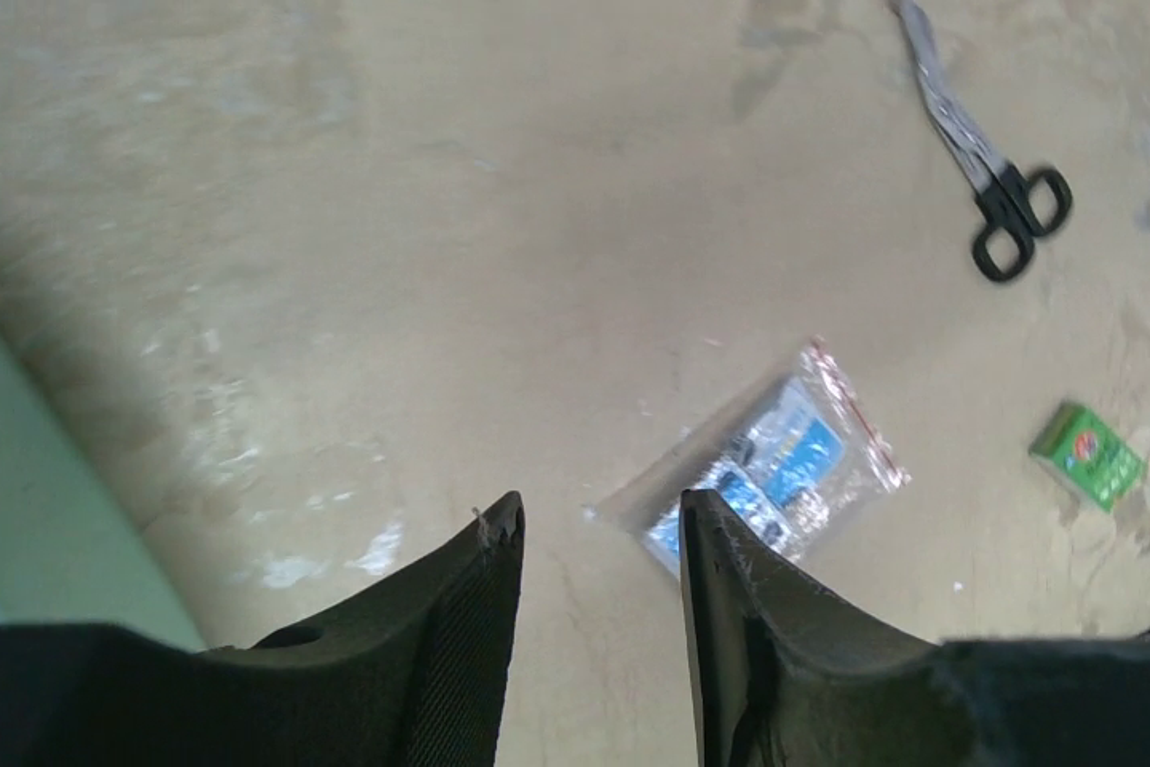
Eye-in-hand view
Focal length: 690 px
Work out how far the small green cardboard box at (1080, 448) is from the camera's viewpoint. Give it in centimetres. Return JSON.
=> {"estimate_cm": 35}
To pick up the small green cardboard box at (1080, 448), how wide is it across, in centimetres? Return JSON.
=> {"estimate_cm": 4}
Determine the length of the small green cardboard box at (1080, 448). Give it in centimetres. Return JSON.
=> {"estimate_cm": 6}
